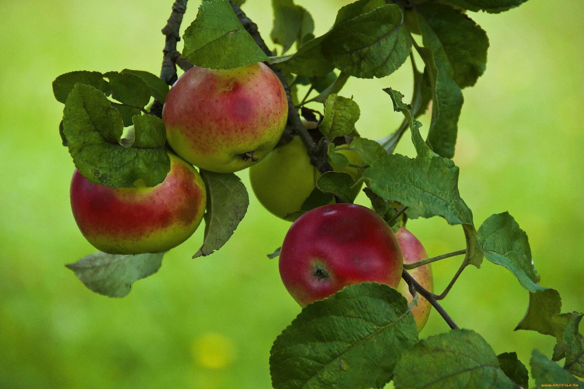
**Question:** The length of the thin twig located at (433, 259) is what? Use a full sentence.
**Answer:** The physical length of the thin twig located at (433, 259) comes to roughly 1.4 inches.

**Question:** How wide is the thin twig located at (433, 259) from the gripper's point of view? Use a full sentence.
**Answer:** The span of the thin twig located at (433, 259) from edge to edge is 0.1 inches.

**Question:** how long is the green leaf located at (441, 93) actually, not in the image
Use a full sentence.
**Answer:** Measured end to end, the green leaf located at (441, 93) is approximately 3.5 inches.

**Question:** If you measured the apple located at (139, 211) with a tape, what would you get along its longest side? Use a full sentence.
**Answer:** The overall length of the apple located at (139, 211) works out to 2.8 inches.

